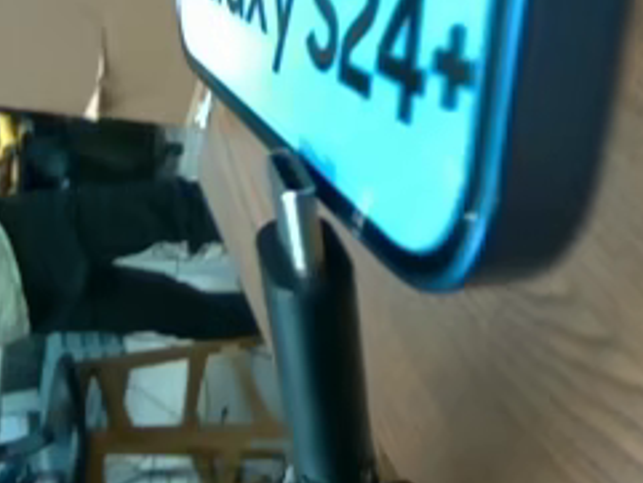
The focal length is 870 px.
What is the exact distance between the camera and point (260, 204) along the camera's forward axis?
71.7 cm

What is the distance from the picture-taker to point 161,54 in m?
0.823

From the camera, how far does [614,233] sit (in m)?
0.363

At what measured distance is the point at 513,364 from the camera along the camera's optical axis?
0.419 m

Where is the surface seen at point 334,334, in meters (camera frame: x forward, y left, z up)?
(0.078, -0.001, -0.008)

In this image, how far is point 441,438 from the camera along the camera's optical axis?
474mm

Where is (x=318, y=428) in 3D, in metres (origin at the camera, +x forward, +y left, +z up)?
(0.080, 0.000, -0.017)

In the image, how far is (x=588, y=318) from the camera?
0.375 m

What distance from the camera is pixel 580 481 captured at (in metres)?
0.377

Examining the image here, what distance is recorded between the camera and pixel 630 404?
351 millimetres

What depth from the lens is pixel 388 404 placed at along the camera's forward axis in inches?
20.69

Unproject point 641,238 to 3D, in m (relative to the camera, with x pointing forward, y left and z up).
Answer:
(0.349, -0.132, 0.001)
